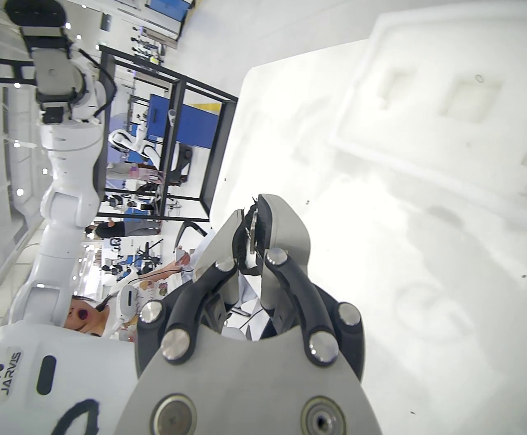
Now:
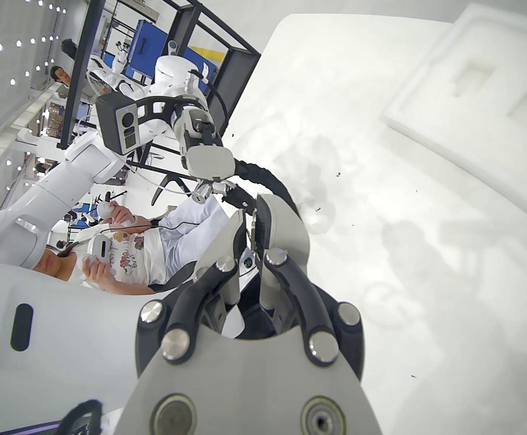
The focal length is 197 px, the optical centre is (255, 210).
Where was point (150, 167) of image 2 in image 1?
[168, 217]
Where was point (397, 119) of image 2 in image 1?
[337, 143]
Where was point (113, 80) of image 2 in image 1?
[138, 146]
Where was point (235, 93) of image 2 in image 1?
hidden
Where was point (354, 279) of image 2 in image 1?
hidden
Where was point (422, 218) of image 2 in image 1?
[385, 233]
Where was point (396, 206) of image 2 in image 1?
[360, 225]
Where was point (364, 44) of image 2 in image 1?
[308, 79]
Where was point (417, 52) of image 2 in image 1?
[350, 74]
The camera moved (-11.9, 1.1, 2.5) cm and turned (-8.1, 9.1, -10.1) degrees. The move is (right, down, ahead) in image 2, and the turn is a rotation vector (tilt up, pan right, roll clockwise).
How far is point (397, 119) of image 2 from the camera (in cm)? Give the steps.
Same point in image 1: (337, 143)
Lens distortion: too large to triangulate
Depth by eye ≈ 29.1 cm
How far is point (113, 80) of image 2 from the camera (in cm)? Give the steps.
Same point in image 1: (138, 146)
Lens distortion: too large to triangulate
Depth by eye ≈ 222.2 cm
